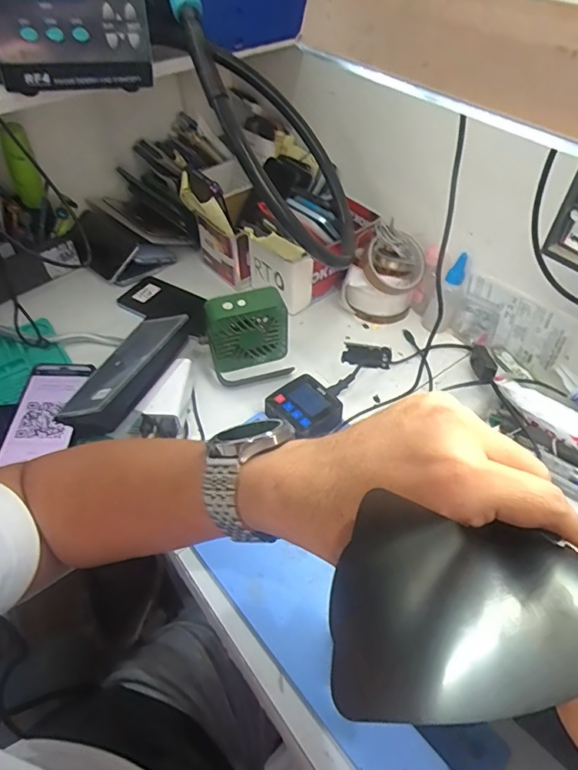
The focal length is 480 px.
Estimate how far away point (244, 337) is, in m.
0.572
